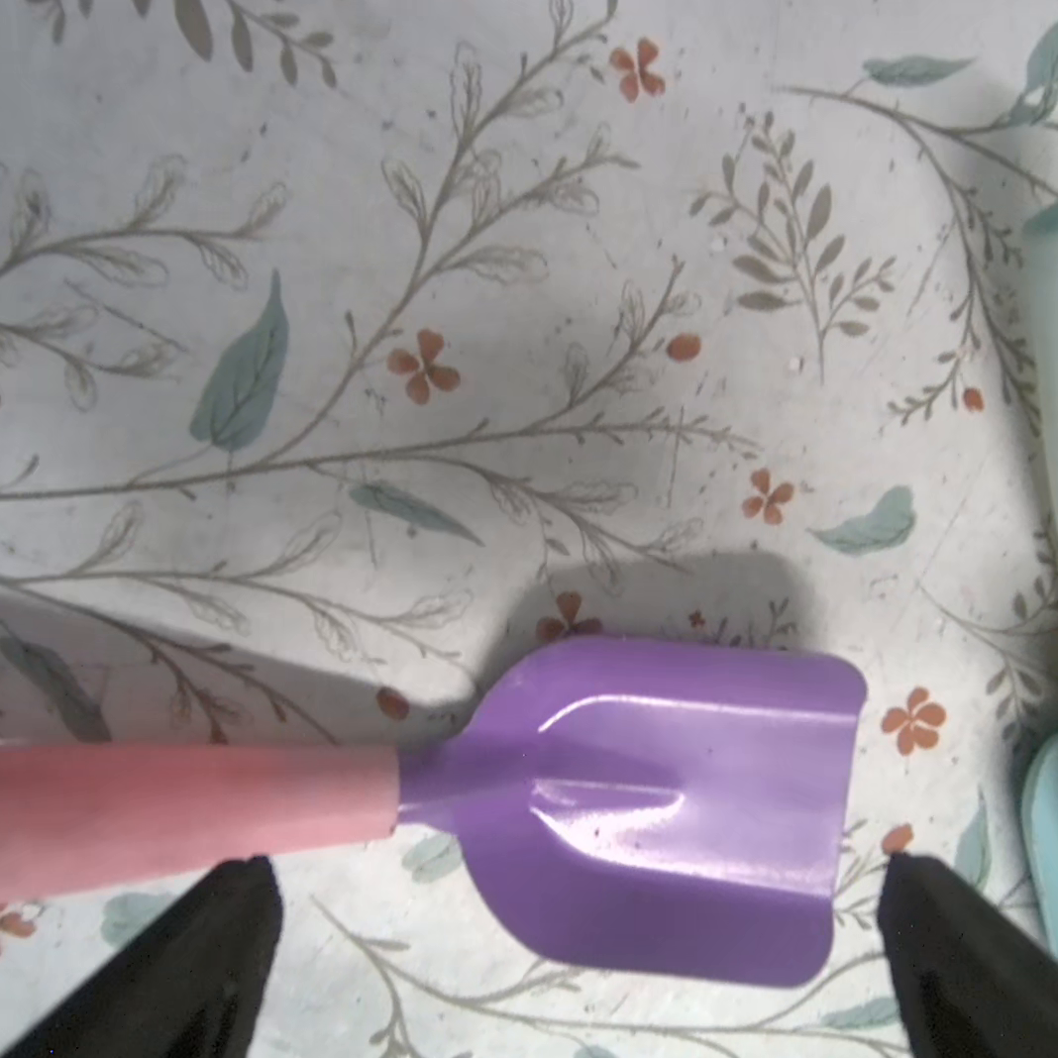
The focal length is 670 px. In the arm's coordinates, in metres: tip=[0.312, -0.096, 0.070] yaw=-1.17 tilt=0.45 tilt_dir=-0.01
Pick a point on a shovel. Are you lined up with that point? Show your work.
Shovel: at (640, 785)
Where the gripper would land: (524, 747)
Error right in the image ≈ 0.025 m
Error up in the image ≈ -0.008 m
Image right, in the arm's axes = (cos(yaw), sin(yaw)) = (cos(-1.17), sin(-1.17)) = (0.390, -0.921)
Image up, in the arm's axes = (-sin(yaw), cos(yaw)) = (0.921, 0.390)
Move = error right × image right + error up × image up = 0.025 × (0.390, -0.921) + (-0.008) × (0.921, 0.390) = (0.002, -0.026) m
Target = tip + move = (0.312, -0.096) + (0.002, -0.026) = (0.314, -0.122) m
Length of the move = √(0.002² + (-0.026)²) = 0.026 m
Lined up (within 0.02 m)? 0.026 ≥ 0.02, so no
